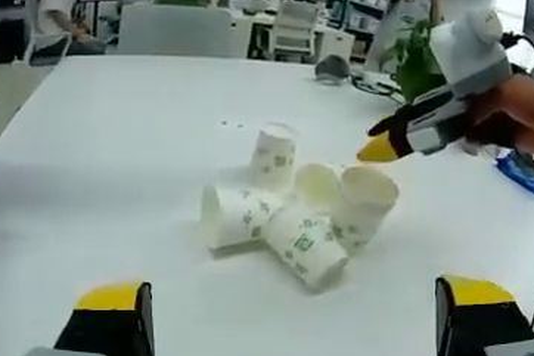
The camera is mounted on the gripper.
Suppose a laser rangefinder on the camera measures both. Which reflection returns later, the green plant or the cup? the green plant
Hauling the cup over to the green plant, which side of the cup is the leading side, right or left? right
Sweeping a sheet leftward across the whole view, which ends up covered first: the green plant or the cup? the green plant
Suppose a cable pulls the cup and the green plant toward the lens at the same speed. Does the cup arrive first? yes
